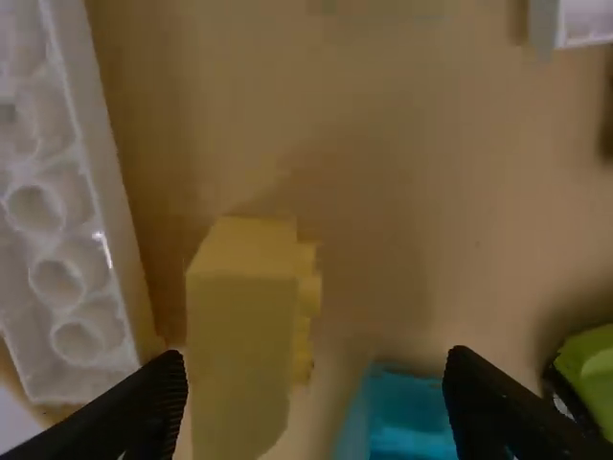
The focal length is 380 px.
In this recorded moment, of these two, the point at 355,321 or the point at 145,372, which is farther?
the point at 355,321

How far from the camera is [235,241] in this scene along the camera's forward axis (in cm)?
8.1

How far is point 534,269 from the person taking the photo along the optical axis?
10.5 cm

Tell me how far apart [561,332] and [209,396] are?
0.338 feet

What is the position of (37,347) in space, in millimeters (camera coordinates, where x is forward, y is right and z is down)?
(90, -67, 28)

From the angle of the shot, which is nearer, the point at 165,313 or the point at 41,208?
the point at 41,208

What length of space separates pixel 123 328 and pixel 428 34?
99mm

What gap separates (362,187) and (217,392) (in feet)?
0.188

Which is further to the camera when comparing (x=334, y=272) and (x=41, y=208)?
(x=334, y=272)

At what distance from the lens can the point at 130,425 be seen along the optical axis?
0.068 meters

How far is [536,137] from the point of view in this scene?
0.303ft

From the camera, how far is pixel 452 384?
90mm

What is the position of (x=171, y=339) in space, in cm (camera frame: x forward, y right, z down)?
(10.5, -4.0, 3.0)

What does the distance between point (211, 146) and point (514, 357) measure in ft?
0.353

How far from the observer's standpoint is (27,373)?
90 millimetres

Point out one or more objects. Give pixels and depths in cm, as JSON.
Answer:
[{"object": "white block", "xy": [80, 219], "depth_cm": 8.2}, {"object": "yellow block", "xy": [241, 335], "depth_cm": 7.2}, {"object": "teal block", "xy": [408, 418], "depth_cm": 9.9}]

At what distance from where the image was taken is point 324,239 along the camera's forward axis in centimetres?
9.8

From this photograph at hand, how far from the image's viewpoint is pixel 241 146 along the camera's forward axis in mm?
89
